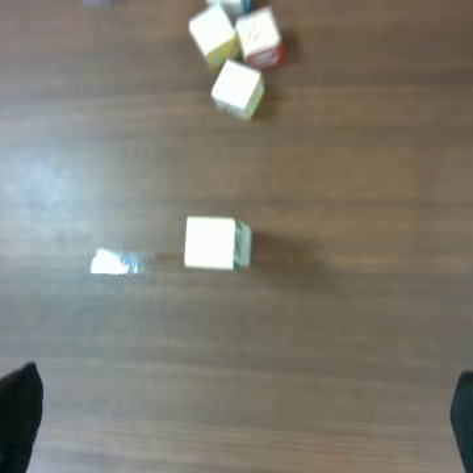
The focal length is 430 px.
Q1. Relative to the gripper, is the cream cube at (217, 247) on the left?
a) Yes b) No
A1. a)

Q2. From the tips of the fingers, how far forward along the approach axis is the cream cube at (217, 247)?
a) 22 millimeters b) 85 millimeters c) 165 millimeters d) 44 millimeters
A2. c)

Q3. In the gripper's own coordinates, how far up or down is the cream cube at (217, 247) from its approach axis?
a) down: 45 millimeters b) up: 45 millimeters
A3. a)

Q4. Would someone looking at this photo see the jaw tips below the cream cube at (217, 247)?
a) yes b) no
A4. a)

